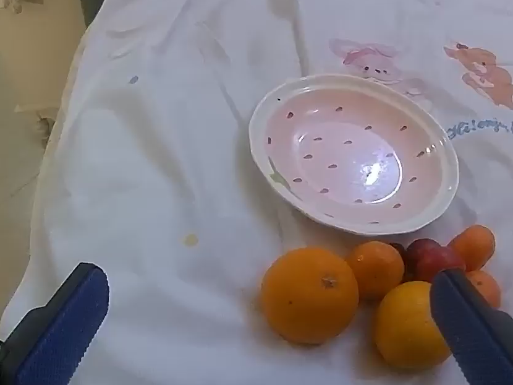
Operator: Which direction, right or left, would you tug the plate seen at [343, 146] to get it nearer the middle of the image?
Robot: left
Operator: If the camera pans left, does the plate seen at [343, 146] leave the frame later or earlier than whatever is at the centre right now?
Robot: earlier
